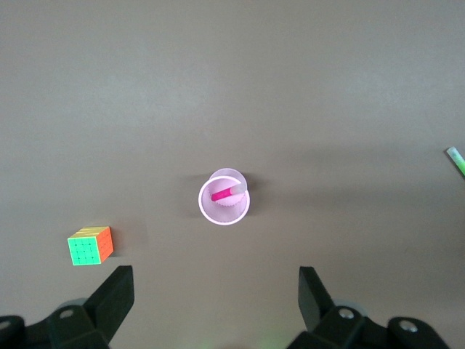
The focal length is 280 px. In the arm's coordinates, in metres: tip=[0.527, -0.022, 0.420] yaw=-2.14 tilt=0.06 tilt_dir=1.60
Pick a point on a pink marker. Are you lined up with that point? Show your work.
Pink marker: at (237, 189)
Where the gripper would land: (239, 187)
Error right in the picture ≈ -0.005 m
Error up in the picture ≈ -0.008 m
Picture right, in the arm's axes = (cos(yaw), sin(yaw)) = (cos(-2.14), sin(-2.14)) = (-0.539, -0.842)
Picture up, in the arm's axes = (-sin(yaw), cos(yaw)) = (0.842, -0.539)
Move = error right × picture right + error up × picture up = -0.005 × (-0.539, -0.842) + (-0.008) × (0.842, -0.539) = (-0.004, 0.009) m
Target = tip + move = (0.527, -0.022) + (-0.004, 0.009) = (0.523, -0.013) m
Length of the move = √((-0.004)² + 0.009²) = 0.010 m
Lined up (within 0.02 m)? 0.010 < 0.02, so yes
